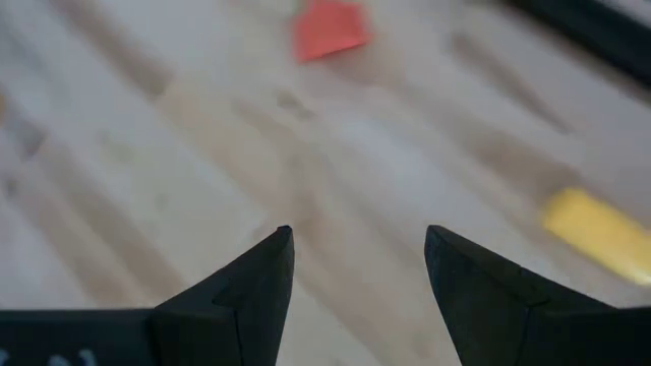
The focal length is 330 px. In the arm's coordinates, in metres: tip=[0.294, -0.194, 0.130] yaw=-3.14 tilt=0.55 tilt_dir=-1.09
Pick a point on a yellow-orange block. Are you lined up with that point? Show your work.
Yellow-orange block: at (600, 233)
Spot straight below the gripper: (394, 234)
Gap right in the picture ≈ 0.117 m
Gap up in the picture ≈ 0.002 m
Picture right, in the arm's axes = (cos(yaw), sin(yaw)) = (cos(-3.14), sin(-3.14)) = (-1.000, -0.002)
Picture up, in the arm's axes = (-sin(yaw), cos(yaw)) = (0.002, -1.000)
Move = gap right * picture right + gap up * picture up = 0.117 * (-1.000, -0.002) + 0.002 * (0.002, -1.000) = (-0.117, -0.002) m
Goal = tip + move = (0.294, -0.194) + (-0.117, -0.002) = (0.177, -0.196) m
Length of the move = sqrt((-0.117)^2 + (-0.002)^2) = 0.117 m
Lined up (within 0.02 m)? 0.117 >= 0.02, so no
